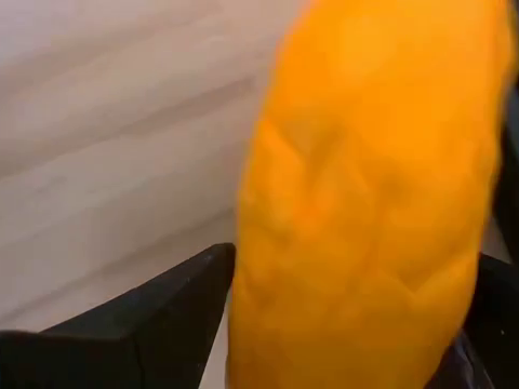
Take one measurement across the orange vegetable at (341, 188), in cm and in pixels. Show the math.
Real span ≈ 5.4 cm
Edges: (244, 169), (487, 217)
Span in pixels = √((487 − 244)² + (217 − 169)²) = 248 px
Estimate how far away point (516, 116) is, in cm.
10.4
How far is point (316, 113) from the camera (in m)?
0.071
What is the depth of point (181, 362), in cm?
7.5
